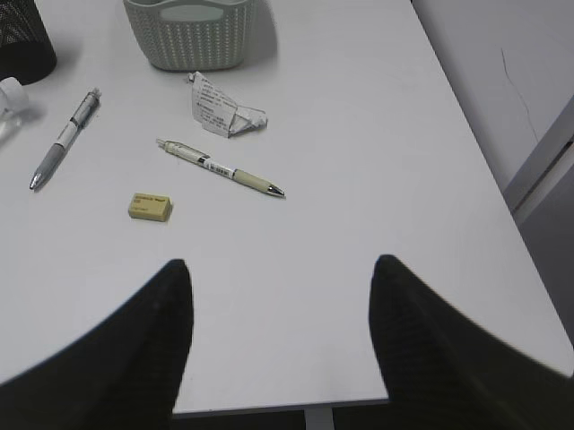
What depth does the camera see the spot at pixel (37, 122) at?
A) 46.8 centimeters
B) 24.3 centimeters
A
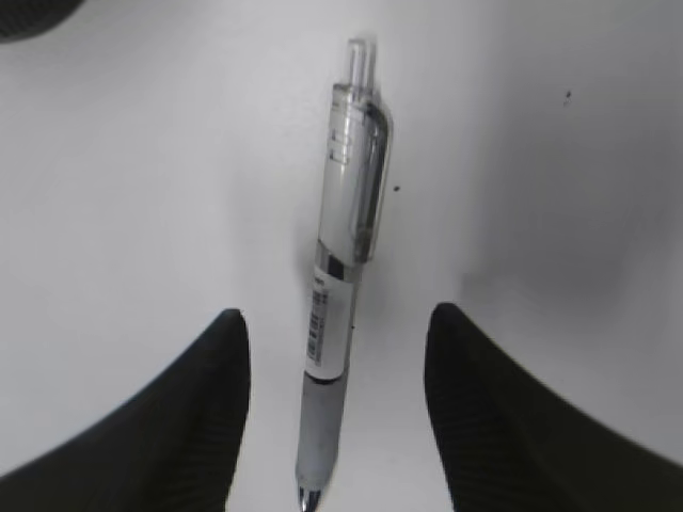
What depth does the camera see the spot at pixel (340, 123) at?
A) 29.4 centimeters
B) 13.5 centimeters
B
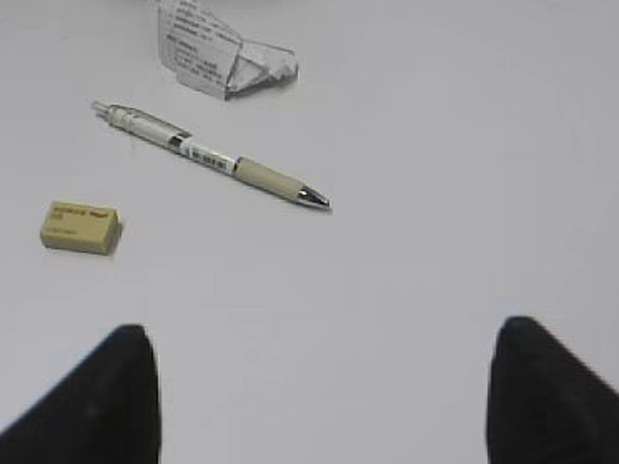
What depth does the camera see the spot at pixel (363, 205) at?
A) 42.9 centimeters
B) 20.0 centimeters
A
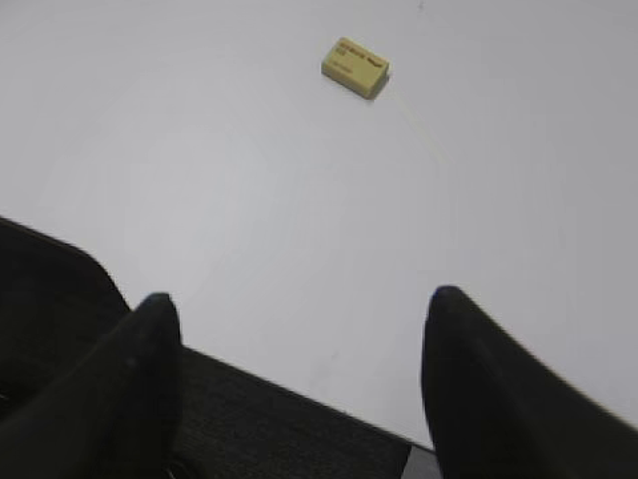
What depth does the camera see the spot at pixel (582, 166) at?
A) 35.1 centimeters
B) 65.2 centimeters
A
